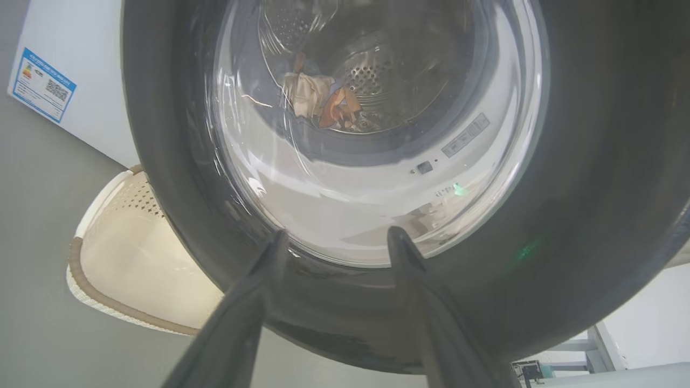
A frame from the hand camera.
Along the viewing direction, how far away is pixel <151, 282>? 17.8 inches.
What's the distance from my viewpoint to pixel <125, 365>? 14.6 inches.
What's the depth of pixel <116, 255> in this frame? 16.7 inches.
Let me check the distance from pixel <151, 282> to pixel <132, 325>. 3.0 inches.
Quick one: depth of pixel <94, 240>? 15.8 inches.
